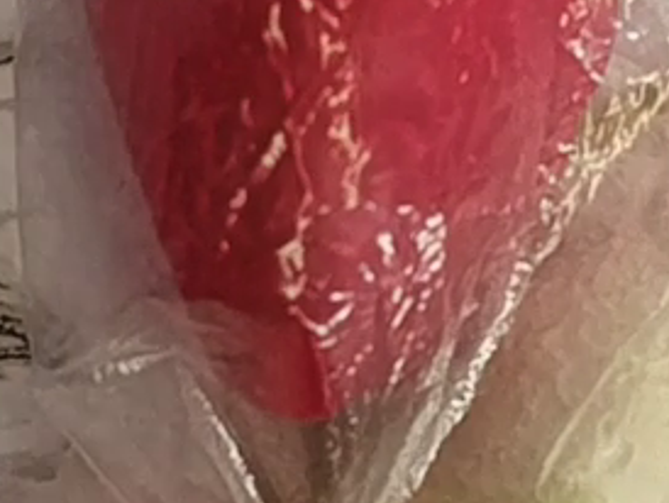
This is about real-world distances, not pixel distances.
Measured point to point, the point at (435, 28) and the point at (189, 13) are 0.029 m apart.
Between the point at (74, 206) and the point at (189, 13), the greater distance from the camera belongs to the point at (74, 206).
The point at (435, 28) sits 0.096 m from the camera.
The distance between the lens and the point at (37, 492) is 0.131 m.
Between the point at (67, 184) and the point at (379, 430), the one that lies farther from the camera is the point at (67, 184).
